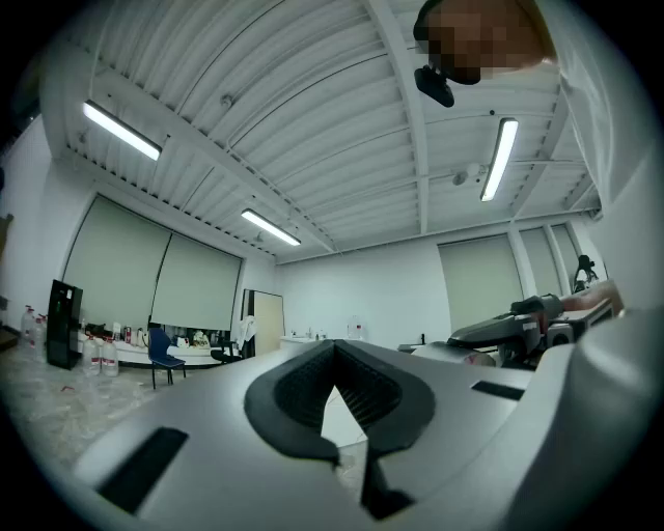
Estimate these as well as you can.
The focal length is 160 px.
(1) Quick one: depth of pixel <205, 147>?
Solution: Approximately 120.8cm.
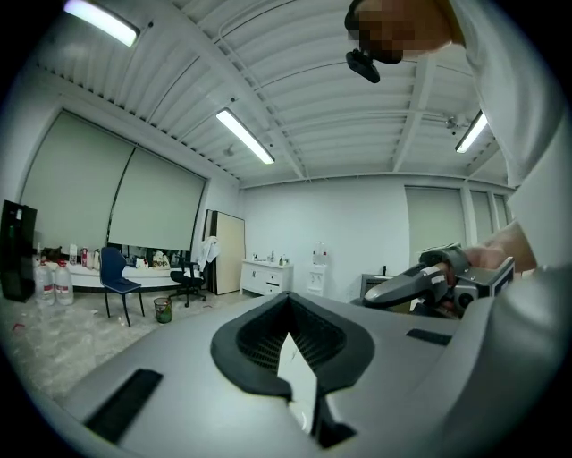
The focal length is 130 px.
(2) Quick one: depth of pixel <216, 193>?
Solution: Approximately 318.1cm.
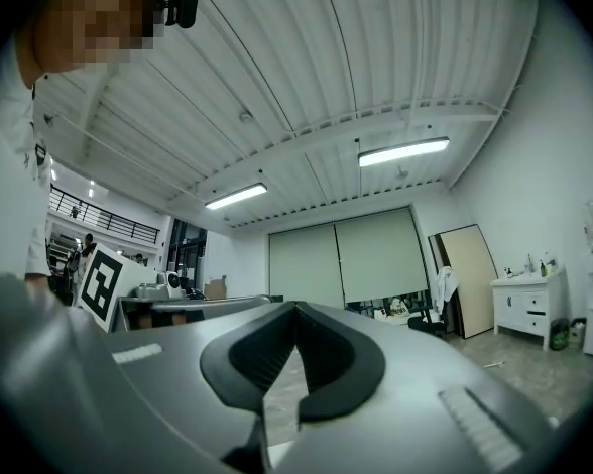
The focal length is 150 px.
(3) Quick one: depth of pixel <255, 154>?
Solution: Approximately 188.4cm.
